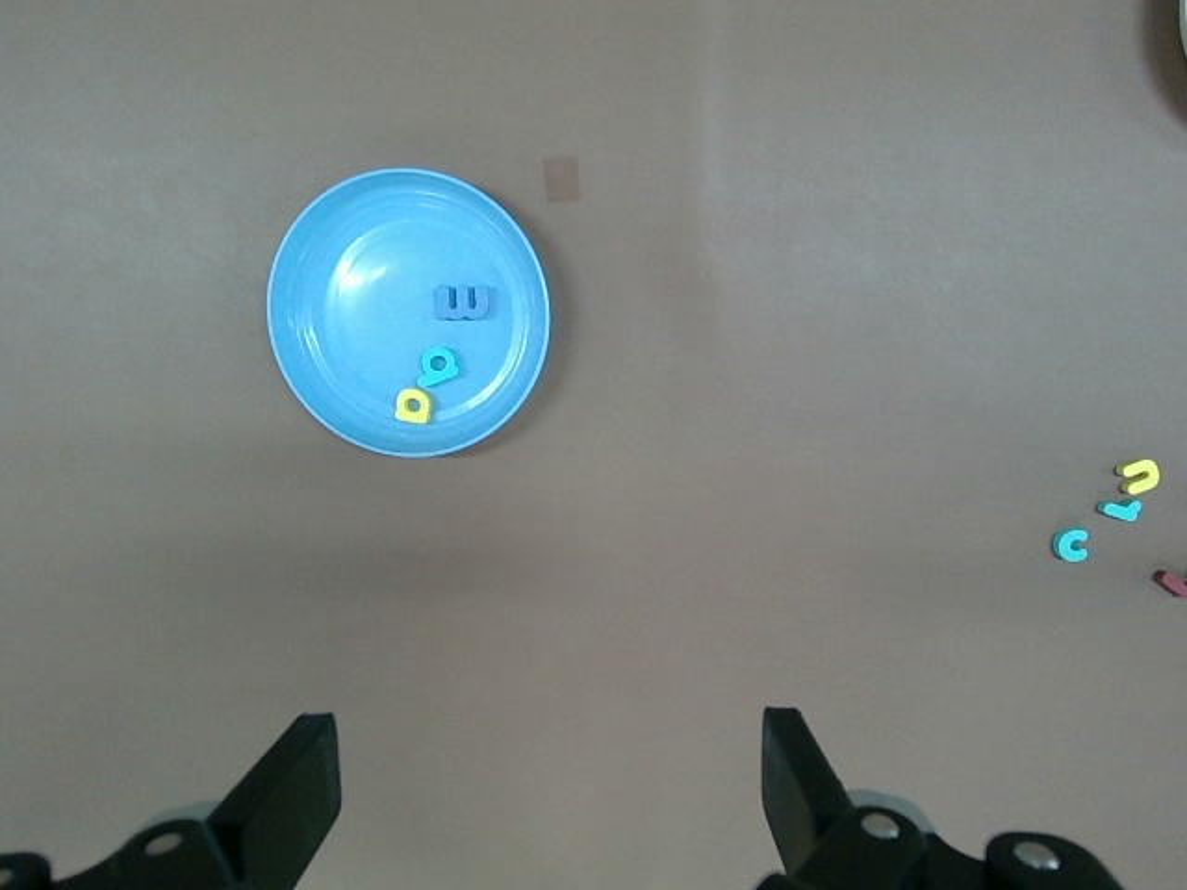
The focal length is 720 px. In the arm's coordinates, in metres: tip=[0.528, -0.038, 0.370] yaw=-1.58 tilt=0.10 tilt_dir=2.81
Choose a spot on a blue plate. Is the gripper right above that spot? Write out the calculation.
Blue plate: pixel (405, 286)
Spot straight below the gripper: (601, 443)
Offset right in the image ≈ -0.138 m
Offset up in the image ≈ 0.117 m
Image right, in the arm's axes = (cos(yaw), sin(yaw)) = (cos(-1.58), sin(-1.58)) = (-0.009, -1.000)
Image up, in the arm's axes = (-sin(yaw), cos(yaw)) = (1.000, -0.009)
Move = offset right × image right + offset up × image up = -0.138 × (-0.009, -1.000) + 0.117 × (1.000, -0.009) = (0.118, 0.137) m
Goal = tip + move = (0.528, -0.038) + (0.118, 0.137) = (0.646, 0.099) m
Distance to move = √(0.118² + 0.137²) = 0.181 m
Lined up (within 0.02 m)? 0.181 ≥ 0.02, so no
